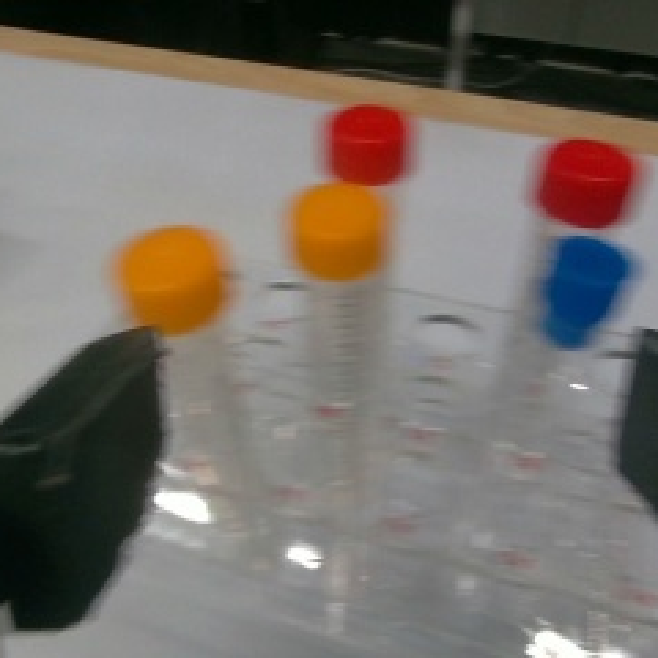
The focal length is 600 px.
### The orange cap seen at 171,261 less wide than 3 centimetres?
yes

